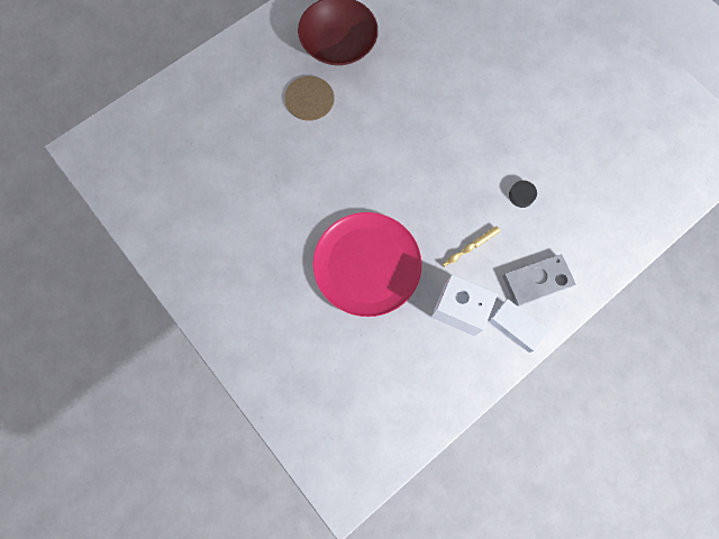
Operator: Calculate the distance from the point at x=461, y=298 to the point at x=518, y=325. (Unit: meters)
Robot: ~0.102 m
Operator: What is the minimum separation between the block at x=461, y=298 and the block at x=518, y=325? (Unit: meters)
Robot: ~0.013 m
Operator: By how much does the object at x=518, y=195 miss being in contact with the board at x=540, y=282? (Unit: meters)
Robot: ~0.097 m
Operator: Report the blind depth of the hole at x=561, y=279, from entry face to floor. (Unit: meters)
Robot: ~0.015 m
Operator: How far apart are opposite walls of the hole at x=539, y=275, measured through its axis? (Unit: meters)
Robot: ~0.027 m
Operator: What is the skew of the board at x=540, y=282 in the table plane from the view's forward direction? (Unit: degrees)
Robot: ~66 degrees
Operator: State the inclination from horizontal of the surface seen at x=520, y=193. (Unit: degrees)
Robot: ~1 degree
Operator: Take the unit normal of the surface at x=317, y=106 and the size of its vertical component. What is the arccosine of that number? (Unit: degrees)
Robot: ~0 degrees
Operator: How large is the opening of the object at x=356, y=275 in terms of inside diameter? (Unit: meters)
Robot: ~0.172 m
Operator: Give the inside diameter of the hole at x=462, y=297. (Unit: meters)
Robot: ~0.021 m
